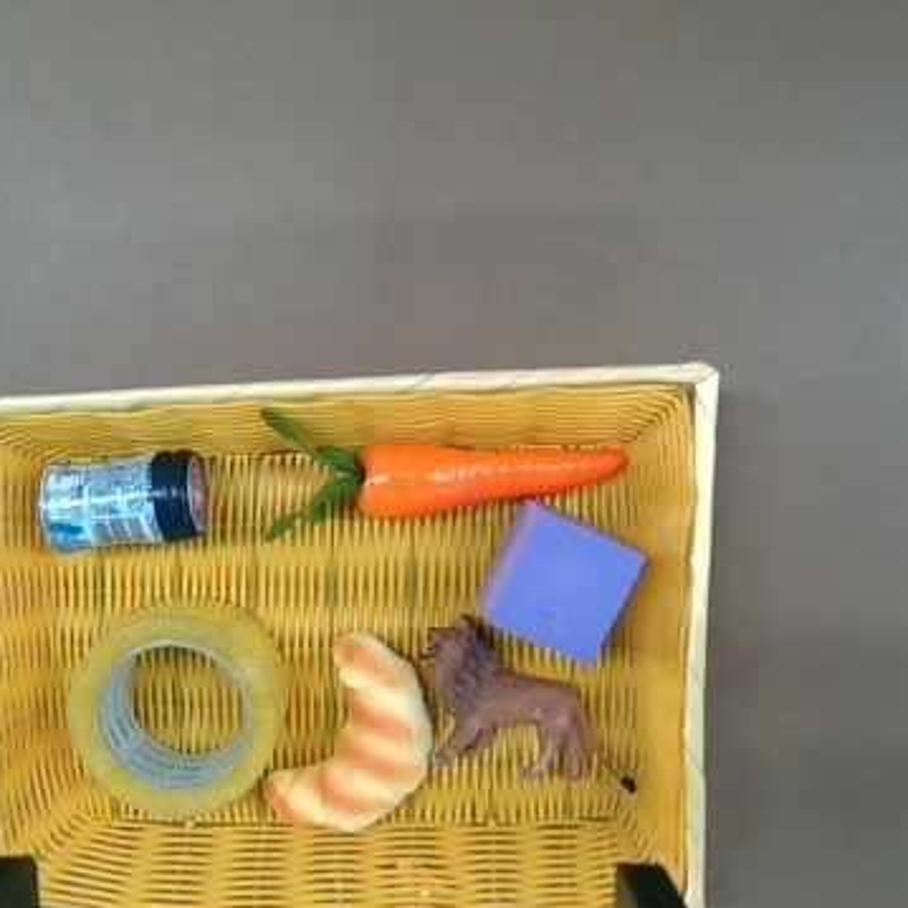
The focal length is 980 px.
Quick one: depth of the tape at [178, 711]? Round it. 57 cm
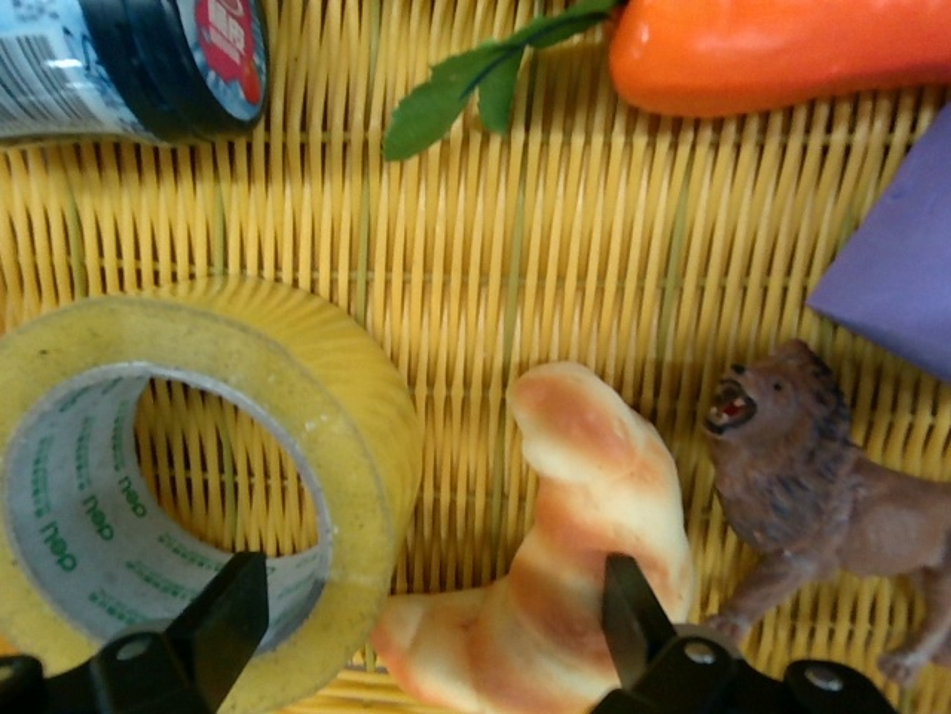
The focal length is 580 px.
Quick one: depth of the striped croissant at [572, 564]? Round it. 15 cm
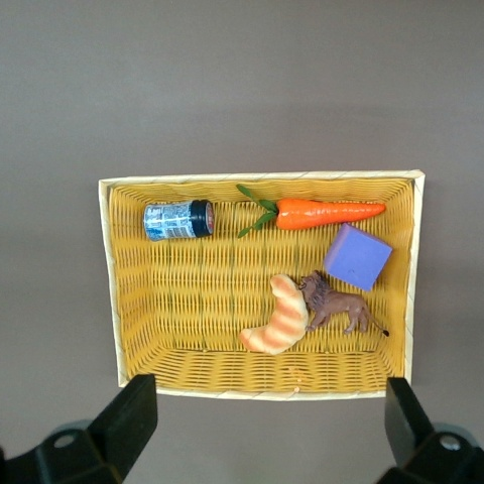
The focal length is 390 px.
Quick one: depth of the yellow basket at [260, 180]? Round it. 47 cm
